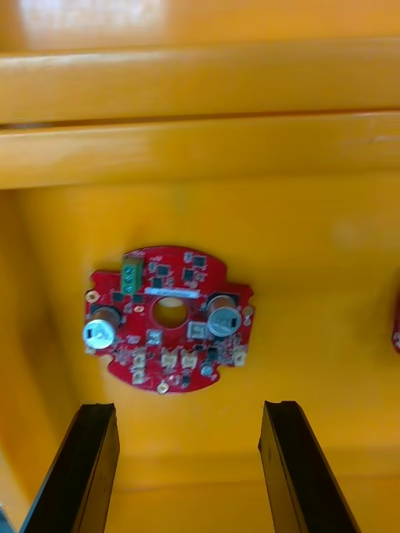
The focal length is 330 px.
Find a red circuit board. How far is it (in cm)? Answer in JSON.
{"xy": [195, 278], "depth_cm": 17.3}
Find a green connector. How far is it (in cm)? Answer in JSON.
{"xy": [131, 276], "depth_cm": 15.9}
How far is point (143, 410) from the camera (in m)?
0.23
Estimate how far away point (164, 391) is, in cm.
19.4
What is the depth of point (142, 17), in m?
0.12
